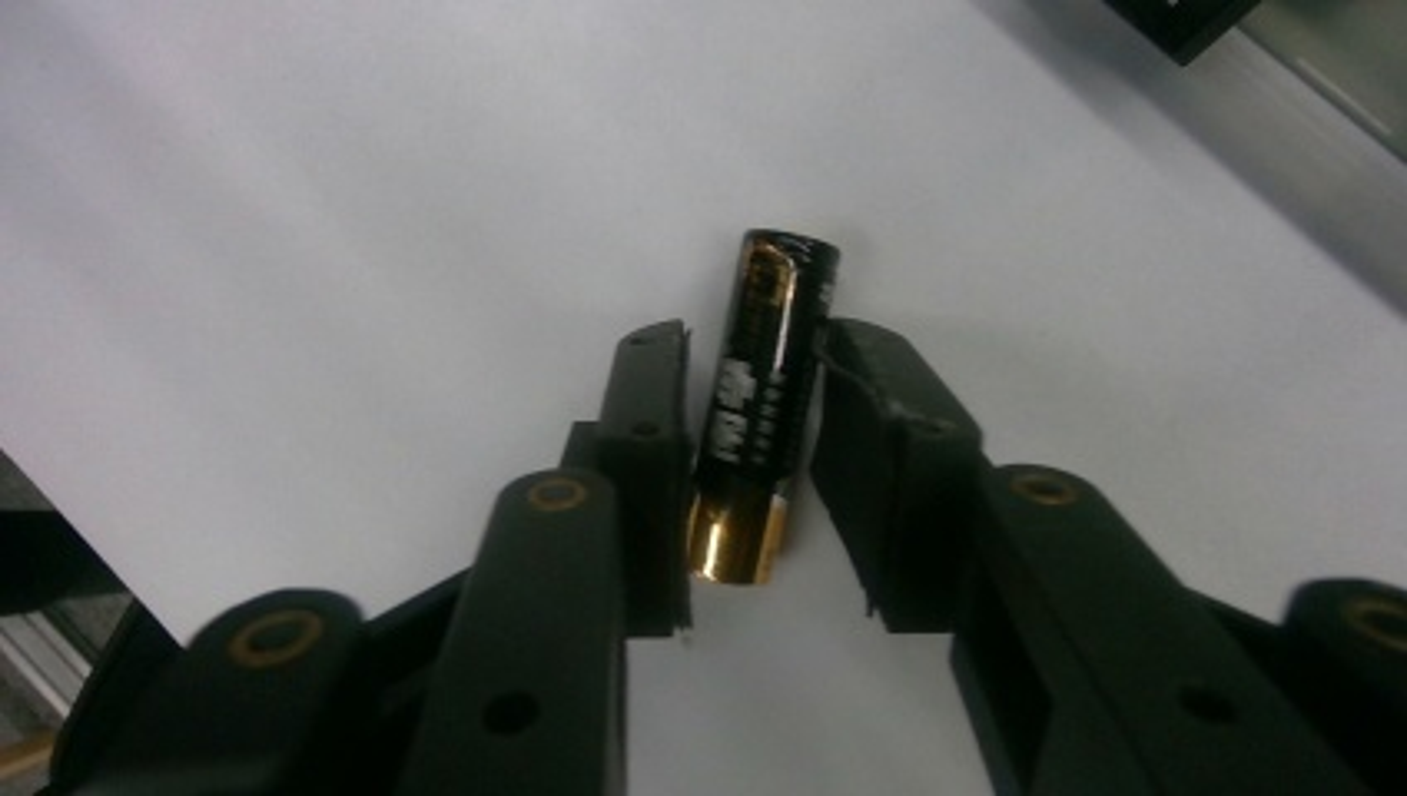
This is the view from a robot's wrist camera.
- How long do you think the black-and-gold cylindrical battery is?
- 4.9 cm or so.
